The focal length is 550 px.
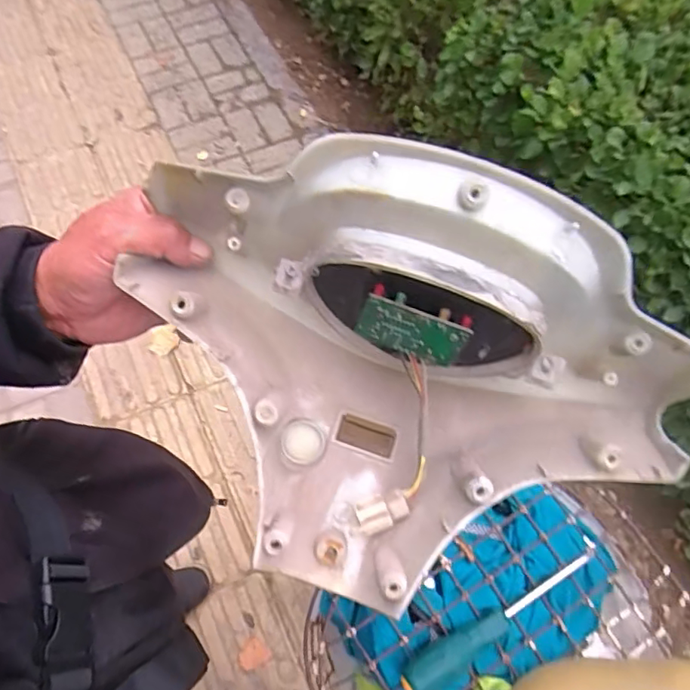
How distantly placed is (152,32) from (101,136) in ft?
2.130

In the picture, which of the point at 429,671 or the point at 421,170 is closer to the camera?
the point at 421,170

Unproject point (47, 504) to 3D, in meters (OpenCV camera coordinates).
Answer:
(-0.200, 0.107, 0.348)

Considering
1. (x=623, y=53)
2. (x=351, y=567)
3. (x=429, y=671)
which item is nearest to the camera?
(x=351, y=567)

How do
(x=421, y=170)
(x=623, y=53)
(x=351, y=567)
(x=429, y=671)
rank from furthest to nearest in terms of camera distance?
1. (x=623, y=53)
2. (x=429, y=671)
3. (x=351, y=567)
4. (x=421, y=170)

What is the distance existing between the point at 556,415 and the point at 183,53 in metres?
2.358

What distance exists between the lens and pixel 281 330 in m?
0.360

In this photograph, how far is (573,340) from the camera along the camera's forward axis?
332mm

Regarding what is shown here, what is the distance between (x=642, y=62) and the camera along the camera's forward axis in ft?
3.871

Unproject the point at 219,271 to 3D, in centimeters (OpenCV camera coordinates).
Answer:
(-8.2, -4.7, 35.8)

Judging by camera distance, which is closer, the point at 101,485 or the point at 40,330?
the point at 40,330

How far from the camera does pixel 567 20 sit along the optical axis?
1.227 meters

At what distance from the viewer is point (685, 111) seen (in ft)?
3.715

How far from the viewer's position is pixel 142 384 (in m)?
1.502

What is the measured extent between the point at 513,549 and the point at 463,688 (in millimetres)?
122

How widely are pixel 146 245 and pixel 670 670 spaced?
0.470m

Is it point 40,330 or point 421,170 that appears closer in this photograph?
point 421,170

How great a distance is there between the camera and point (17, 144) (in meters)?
2.028

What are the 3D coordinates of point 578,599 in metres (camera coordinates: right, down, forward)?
(0.200, 0.219, 0.463)

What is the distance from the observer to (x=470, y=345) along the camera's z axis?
33.0 centimetres

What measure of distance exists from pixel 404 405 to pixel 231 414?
1151 millimetres

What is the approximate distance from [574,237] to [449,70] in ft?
4.319

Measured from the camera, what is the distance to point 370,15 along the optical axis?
5.742ft
